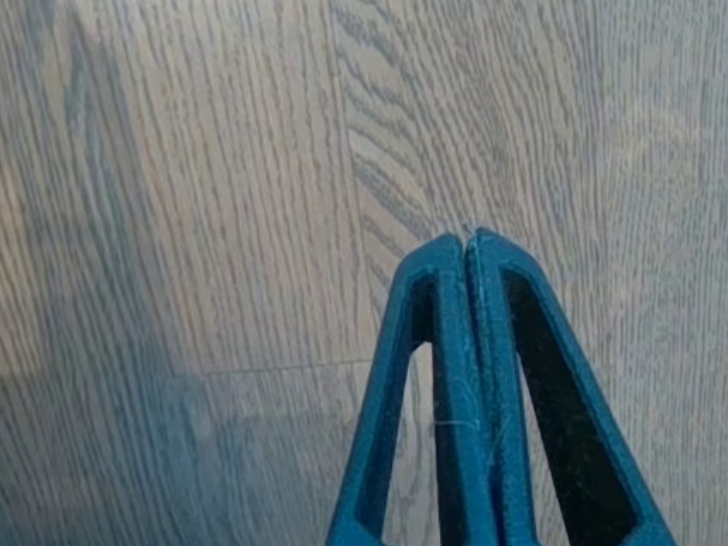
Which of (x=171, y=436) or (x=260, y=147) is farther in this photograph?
(x=171, y=436)

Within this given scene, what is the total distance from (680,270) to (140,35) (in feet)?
0.972

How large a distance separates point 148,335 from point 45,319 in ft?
0.192

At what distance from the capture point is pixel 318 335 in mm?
501

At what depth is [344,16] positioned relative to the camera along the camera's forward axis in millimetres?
435

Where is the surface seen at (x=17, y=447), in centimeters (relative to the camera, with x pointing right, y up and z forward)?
(-20.8, -10.6, 54.9)

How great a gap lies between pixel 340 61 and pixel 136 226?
0.141 metres

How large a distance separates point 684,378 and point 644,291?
0.193 ft

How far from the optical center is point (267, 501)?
1.797 ft

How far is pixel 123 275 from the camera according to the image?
498 mm

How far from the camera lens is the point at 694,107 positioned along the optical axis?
0.435 m

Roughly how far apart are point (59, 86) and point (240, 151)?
94 mm

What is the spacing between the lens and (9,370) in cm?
52.8

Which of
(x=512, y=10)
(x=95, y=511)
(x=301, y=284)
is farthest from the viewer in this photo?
(x=95, y=511)

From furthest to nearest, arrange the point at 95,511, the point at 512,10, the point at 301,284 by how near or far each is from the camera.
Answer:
1. the point at 95,511
2. the point at 301,284
3. the point at 512,10

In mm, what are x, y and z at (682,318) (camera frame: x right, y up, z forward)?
(169, -25, 477)

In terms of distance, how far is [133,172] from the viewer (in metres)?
0.475

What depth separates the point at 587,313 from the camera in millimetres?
481

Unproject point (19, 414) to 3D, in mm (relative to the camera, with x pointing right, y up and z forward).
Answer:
(-203, -84, 539)

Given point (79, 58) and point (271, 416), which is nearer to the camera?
point (79, 58)

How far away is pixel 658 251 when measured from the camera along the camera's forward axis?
18.28 inches

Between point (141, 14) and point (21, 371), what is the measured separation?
0.721 feet
